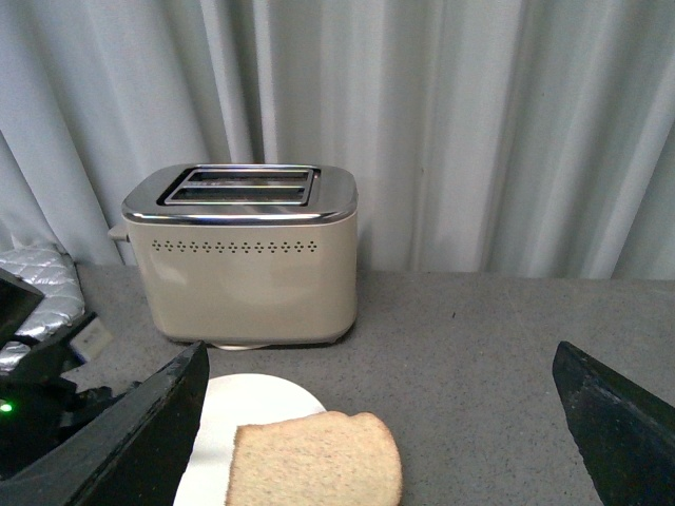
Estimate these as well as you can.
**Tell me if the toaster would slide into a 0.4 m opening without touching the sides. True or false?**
True

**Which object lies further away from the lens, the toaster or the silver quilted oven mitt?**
silver quilted oven mitt

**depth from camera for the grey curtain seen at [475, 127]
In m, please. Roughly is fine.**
0.56

